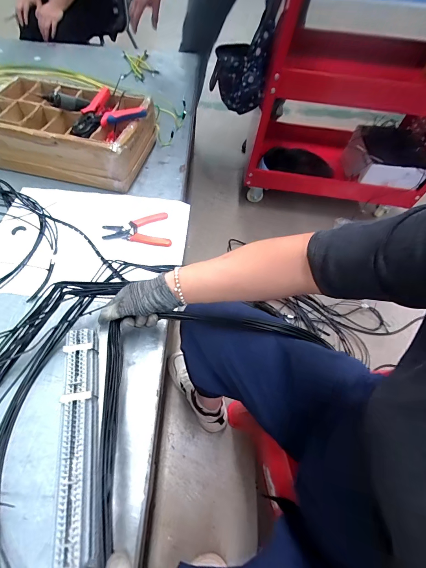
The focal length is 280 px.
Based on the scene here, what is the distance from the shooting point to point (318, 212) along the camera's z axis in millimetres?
1402

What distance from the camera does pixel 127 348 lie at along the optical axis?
474 millimetres

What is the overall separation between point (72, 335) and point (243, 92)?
1.14m

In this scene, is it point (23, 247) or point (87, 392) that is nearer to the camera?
point (87, 392)

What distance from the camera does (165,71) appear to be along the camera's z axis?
3.918ft

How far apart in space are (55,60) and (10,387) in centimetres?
159.7

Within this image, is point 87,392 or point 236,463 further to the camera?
point 236,463

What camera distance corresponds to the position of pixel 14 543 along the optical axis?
0.32 metres

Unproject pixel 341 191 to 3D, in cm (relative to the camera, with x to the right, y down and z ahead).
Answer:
(57.6, -42.5, 133.0)

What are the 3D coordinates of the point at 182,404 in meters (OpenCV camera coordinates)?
(-0.099, 0.365, 0.842)

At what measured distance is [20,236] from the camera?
22.55 inches

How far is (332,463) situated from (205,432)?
52.5 centimetres

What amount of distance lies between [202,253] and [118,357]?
878 mm

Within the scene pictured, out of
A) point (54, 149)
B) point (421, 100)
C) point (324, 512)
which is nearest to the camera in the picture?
point (324, 512)

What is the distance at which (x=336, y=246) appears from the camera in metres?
0.31

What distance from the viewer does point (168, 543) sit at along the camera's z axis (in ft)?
2.19

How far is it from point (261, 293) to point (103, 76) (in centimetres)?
150.8

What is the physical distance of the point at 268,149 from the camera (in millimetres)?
1402

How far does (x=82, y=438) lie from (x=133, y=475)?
9.1 cm

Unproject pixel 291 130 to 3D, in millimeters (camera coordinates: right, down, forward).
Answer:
(416, -841, 1564)

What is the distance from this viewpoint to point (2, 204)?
0.62 m

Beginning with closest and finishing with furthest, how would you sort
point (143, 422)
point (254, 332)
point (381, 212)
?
point (143, 422)
point (254, 332)
point (381, 212)

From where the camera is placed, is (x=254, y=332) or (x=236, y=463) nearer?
(x=254, y=332)
